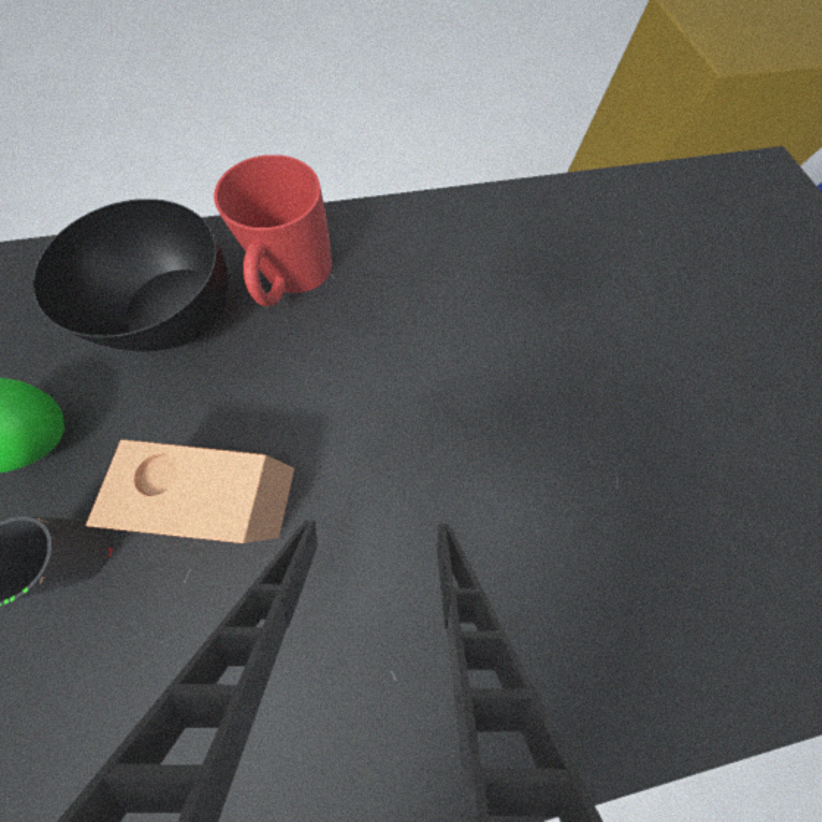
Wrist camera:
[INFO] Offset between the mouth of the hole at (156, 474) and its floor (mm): 5 mm
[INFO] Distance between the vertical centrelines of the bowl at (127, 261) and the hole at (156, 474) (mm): 164 mm
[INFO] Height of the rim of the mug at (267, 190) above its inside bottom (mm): 72 mm
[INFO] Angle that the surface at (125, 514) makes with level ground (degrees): 0 degrees
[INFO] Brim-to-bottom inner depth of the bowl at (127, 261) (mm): 52 mm
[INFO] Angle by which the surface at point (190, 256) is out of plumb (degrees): 35 degrees
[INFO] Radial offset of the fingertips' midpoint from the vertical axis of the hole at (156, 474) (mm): 142 mm
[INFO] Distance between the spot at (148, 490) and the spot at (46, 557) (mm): 111 mm
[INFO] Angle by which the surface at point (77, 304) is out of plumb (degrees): 21 degrees
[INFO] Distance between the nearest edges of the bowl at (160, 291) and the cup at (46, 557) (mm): 116 mm
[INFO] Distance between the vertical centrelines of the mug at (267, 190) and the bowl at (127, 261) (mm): 115 mm
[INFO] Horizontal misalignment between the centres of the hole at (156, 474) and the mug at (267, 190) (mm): 214 mm
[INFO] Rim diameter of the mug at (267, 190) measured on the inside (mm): 74 mm
